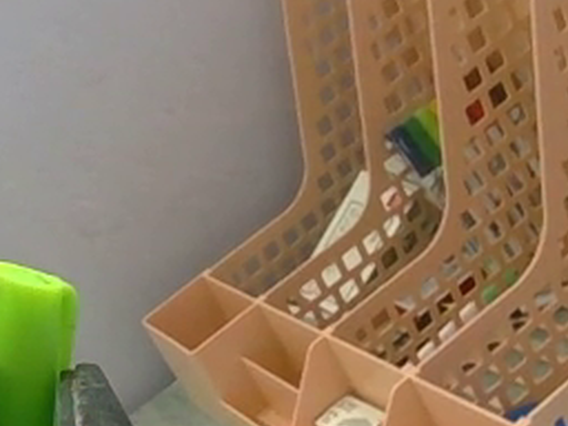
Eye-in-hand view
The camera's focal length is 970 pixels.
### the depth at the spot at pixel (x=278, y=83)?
Approximately 0.838 meters.

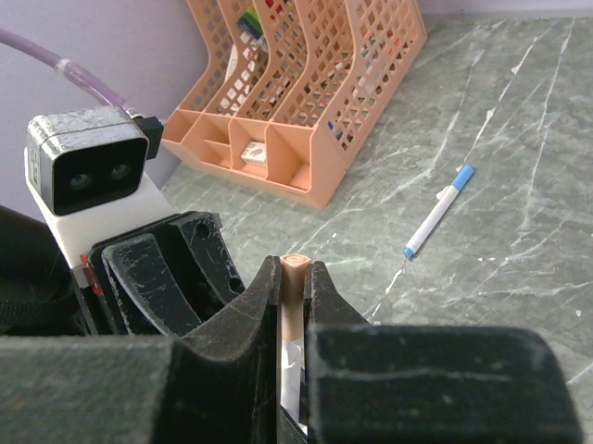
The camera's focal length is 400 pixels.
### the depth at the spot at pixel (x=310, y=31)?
Approximately 0.538 meters.

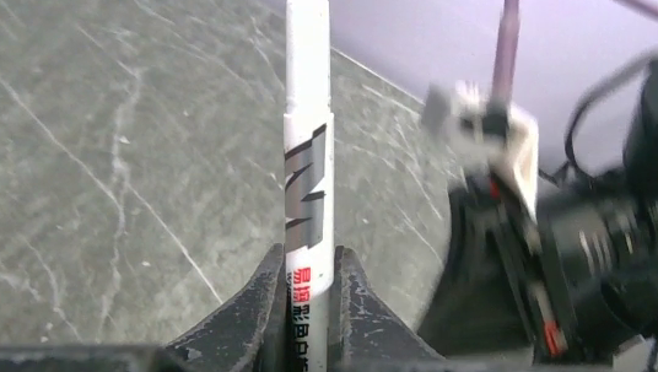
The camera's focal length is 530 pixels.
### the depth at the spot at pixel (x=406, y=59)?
Approximately 0.780 meters.

